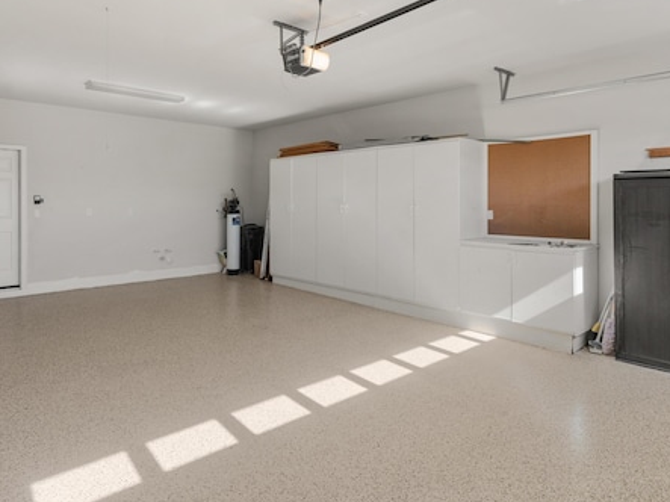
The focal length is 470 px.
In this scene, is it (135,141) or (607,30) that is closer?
(607,30)

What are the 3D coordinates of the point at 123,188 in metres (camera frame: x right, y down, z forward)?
(-3.39, -1.00, 7.31)

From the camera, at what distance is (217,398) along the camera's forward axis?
3.23 m

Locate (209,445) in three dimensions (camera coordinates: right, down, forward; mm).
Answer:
(-694, 1059, 2610)

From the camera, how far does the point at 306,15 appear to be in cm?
346

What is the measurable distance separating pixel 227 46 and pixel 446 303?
11.4ft

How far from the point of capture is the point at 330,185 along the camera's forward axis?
6.60m

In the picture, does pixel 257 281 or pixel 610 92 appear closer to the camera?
pixel 610 92

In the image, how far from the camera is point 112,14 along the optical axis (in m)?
3.35

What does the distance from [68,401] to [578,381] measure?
367 cm

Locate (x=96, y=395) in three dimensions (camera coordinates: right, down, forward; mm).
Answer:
(-1647, 989, 3203)

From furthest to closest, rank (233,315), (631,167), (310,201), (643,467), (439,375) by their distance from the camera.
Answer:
(310,201) > (233,315) > (631,167) > (439,375) > (643,467)

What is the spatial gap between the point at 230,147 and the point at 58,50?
4.52 m

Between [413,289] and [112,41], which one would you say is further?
[413,289]

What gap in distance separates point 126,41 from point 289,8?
5.29ft

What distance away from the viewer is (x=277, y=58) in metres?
4.44

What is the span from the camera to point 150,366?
12.4 feet

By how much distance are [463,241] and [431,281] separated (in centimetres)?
60

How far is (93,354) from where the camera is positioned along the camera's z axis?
4044 millimetres

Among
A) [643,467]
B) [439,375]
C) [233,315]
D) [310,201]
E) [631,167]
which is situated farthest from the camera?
[310,201]

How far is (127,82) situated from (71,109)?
206 cm

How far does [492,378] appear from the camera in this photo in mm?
3797

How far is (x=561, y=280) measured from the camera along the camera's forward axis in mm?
4532
